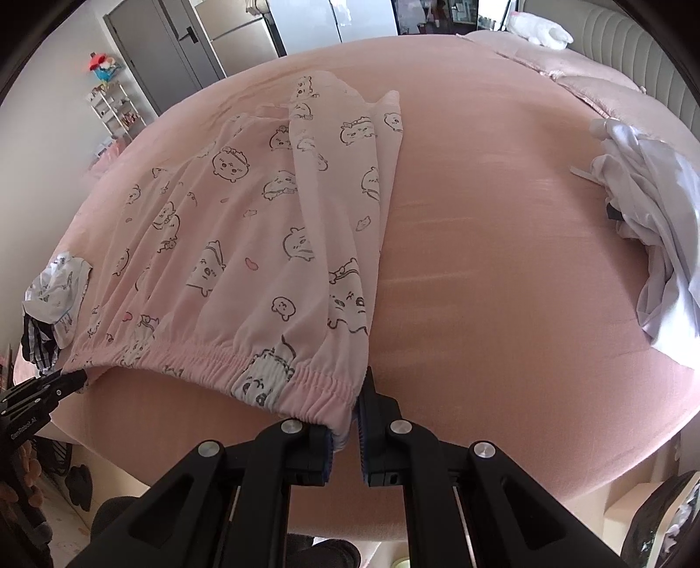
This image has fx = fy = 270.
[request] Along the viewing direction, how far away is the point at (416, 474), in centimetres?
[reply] 6.3
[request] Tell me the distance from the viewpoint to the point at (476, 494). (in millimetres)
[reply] 59
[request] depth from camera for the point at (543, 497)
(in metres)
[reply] 0.046
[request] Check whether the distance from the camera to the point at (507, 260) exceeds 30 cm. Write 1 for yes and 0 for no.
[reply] 0
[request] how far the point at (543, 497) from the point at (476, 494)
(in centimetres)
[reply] 2.1
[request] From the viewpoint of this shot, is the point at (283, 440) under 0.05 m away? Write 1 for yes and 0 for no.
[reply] 0
